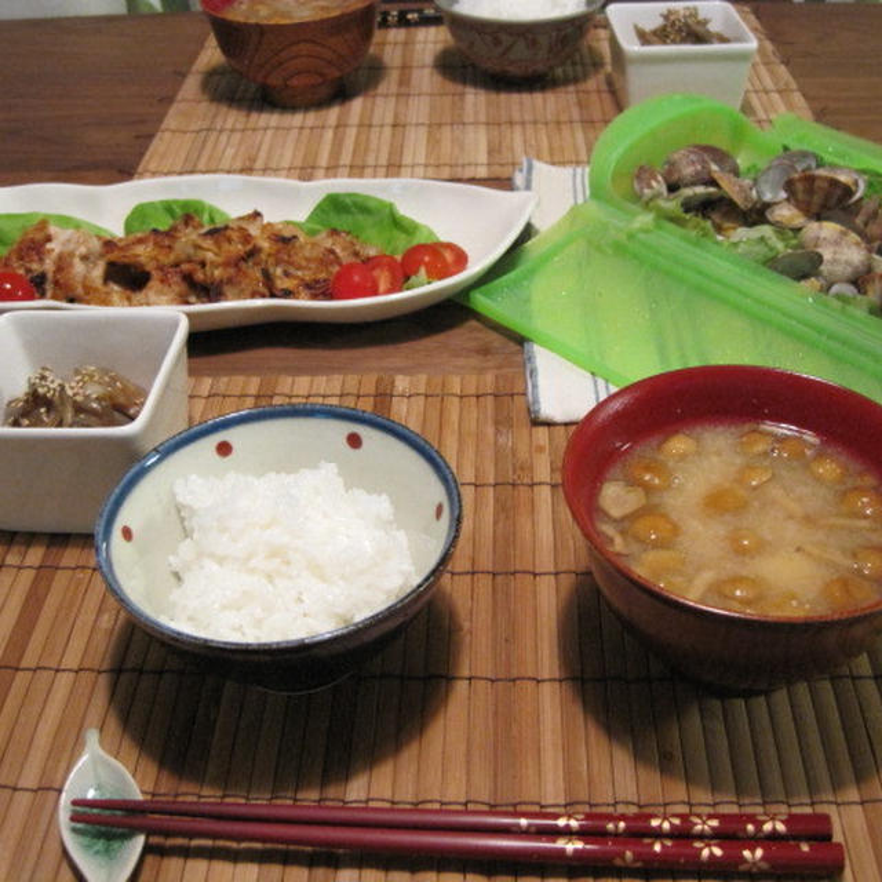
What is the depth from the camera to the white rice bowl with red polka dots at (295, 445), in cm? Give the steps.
Opposite edges: (94, 532), (461, 532)
Real span across the view ≈ 12.9 cm
Span in the image = 461 - 94 = 367 px
Focal length ≈ 1270 px
Distance from the camera = focal length · real span / span in the image = 1270 · 12.9 / 367 = 44.6 cm
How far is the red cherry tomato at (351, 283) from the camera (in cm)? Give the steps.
Opposite edges: (330, 283), (377, 283)
Real span across the view ≈ 2.3 cm
Span in the image = 377 - 330 = 47 px
Distance from the camera = focal length · real span / span in the image = 1270 · 2.3 / 47 = 62.1 cm
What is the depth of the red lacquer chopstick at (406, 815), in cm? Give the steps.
Opposite edges: (71, 810), (831, 829)
Real span across the view ≈ 23.2 cm
Span in the image = √((831 - 71)² + (829 - 810)²) = 760 px
Distance from the camera = focal length · real span / span in the image = 1270 · 23.2 / 760 = 38.8 cm
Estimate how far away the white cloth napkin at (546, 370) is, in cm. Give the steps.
Opposite edges: (553, 165), (573, 424)
Real span across the view ≈ 11.7 cm
Span in the image = √((573 - 553)² + (424 - 165)²) = 260 px
Distance from the camera = focal length · real span / span in the image = 1270 · 11.7 / 260 = 57.1 cm
